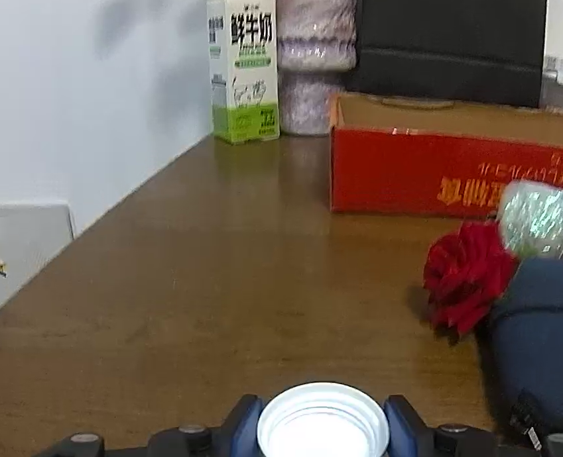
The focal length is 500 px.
Is the distance from the camera to the spot at 410,0 smaller than the distance from the camera to the spot at 134,284? Write 1 for yes and 0 for no.
=> 0
Which is closer to the camera if you compare the spot at 111,121 and the spot at 369,33?
=> The spot at 369,33.
How far is it from the spot at 299,440 over to the spot at 369,33 (cm)? Roughly is fine.
=> 61 centimetres.
How far are the spot at 43,209 and the spot at 400,222 from each other (cm)? Roughly is fine.
=> 81 centimetres.
Which is closer to the camera if you compare the spot at 299,440 and the spot at 43,209?
=> The spot at 299,440.
